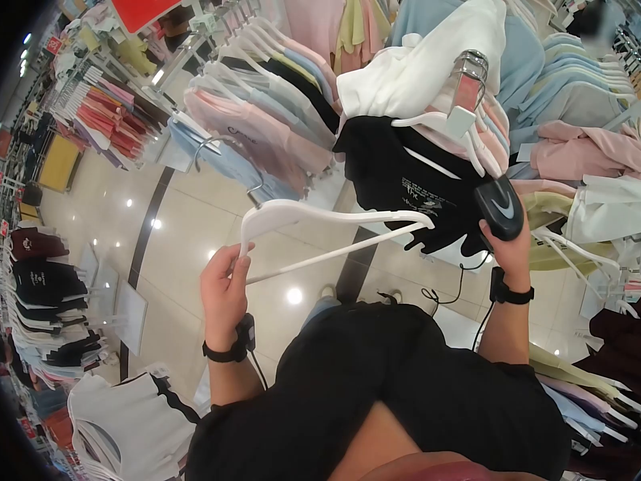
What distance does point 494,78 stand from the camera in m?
0.30

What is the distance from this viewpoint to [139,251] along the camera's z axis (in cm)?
173.6

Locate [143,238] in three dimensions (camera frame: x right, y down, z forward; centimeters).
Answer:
(-156.8, -1.0, 176.7)

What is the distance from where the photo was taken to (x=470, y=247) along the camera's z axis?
1.864 ft

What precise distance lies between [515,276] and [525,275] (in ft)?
0.08

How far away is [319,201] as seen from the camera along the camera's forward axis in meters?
1.47

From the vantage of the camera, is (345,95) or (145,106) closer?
(345,95)

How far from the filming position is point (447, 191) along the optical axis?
0.49m

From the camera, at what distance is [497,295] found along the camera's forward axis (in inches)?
14.28

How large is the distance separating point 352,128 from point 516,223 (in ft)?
1.23

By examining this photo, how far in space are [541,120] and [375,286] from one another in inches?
48.62

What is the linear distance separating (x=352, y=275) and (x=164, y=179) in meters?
1.80

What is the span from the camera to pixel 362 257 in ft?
4.81

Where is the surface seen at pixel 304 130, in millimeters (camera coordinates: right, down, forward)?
(-42, -260, 545)

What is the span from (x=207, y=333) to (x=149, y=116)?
5.089 feet

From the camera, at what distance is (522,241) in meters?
0.30

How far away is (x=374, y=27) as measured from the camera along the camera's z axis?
0.47 m

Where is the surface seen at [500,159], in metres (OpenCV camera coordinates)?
(0.372, -0.172, 0.394)

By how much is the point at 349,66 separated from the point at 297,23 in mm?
228
